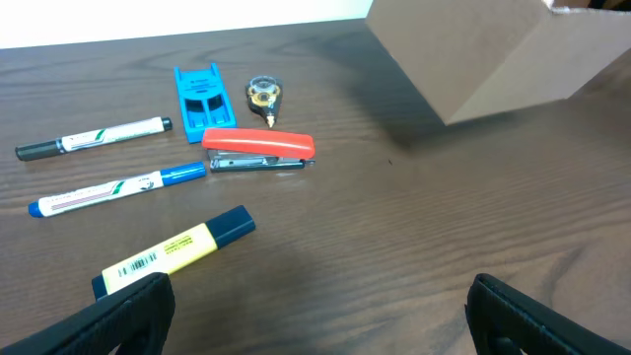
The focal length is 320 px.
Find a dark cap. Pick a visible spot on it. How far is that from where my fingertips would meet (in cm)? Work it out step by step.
Where the fingertips would meet: pixel (314, 291), depth ≈ 9.5 cm
Dark cap: pixel (231, 225), depth ≈ 25.2 cm
Ahead = object depth - fingertip depth = 25.2 - 9.5 = 15.7 cm
Right of the fingertips ≈ -6.7 cm
Down from the fingertips ≈ 0.4 cm
Distance = sqrt(ahead^2 + right^2 + down^2) = sqrt(15.7^2 + (-6.7)^2 + 0.4^2) = 17.1 cm
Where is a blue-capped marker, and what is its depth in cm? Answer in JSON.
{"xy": [49, 206], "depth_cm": 25.9}
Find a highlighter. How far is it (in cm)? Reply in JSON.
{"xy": [184, 248], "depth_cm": 23.6}
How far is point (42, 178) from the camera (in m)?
0.29
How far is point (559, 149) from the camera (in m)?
0.37
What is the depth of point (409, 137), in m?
0.37
